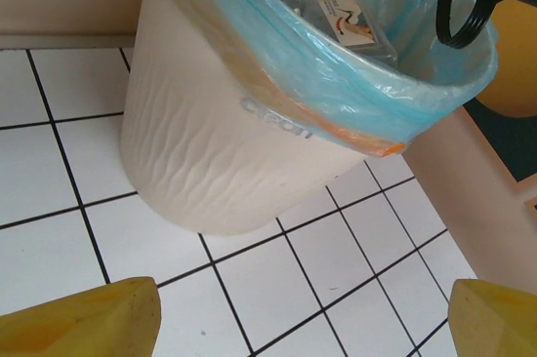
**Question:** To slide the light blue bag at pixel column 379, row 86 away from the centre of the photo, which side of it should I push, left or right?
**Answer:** left

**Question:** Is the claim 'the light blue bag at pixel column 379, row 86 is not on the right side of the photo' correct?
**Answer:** no

